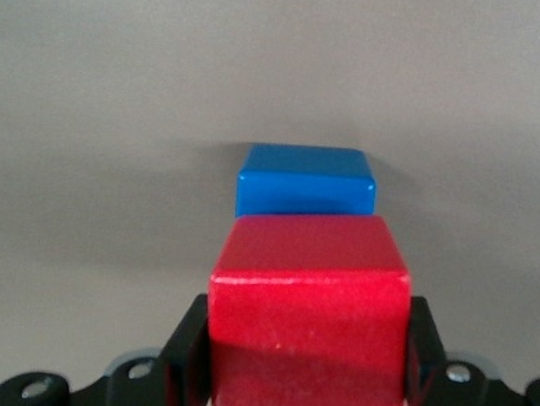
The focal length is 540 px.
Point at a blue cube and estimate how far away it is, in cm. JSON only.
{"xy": [303, 180], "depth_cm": 18.9}
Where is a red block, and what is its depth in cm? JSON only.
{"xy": [308, 329], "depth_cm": 13.1}
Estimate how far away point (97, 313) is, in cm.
23.8
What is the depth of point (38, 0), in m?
0.212
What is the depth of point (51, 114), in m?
0.220
